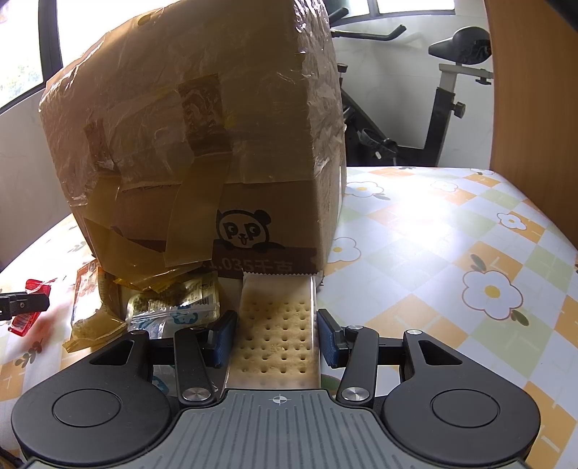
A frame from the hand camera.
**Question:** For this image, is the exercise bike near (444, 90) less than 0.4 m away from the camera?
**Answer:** No

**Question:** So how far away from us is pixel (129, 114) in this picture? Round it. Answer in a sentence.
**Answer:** The distance between the lens and pixel (129, 114) is 0.16 m.

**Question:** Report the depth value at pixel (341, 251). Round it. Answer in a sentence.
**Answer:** The range from the camera to pixel (341, 251) is 0.24 m.

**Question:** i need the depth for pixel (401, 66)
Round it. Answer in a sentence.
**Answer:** The camera sees pixel (401, 66) at a depth of 0.92 m.

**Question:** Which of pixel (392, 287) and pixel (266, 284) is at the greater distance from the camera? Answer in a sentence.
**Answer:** Out of pixel (392, 287) and pixel (266, 284), the one further from the camera is pixel (392, 287).

